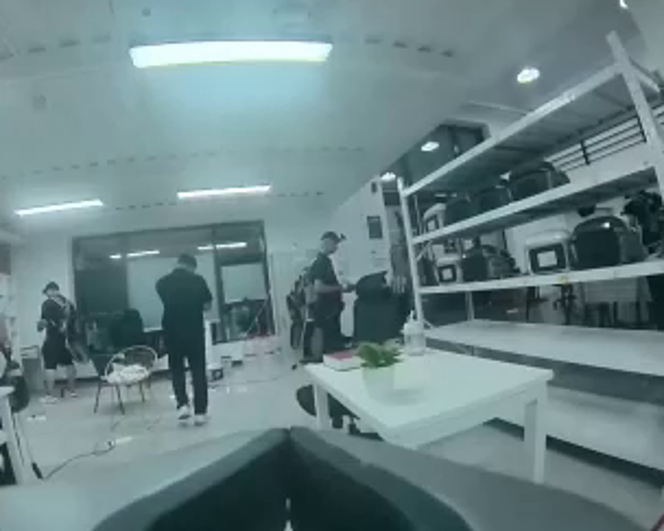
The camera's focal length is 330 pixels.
[request] Depth ordering question: the spot at pixel x=271, y=352 in front of the spot at pixel x=512, y=267 relative to the camera? Write 1 for yes and 0 for no.
[reply] 0
[request] Depth ordering question: the spot at pixel x=175, y=44 in front of the spot at pixel x=64, y=411 relative to the camera? Write 1 for yes and 0 for no.
[reply] 1
[request] Depth ordering question: the spot at pixel x=551, y=333 in front of the spot at pixel x=553, y=191 relative to the camera? Write 1 for yes and 0 for no.
[reply] 0
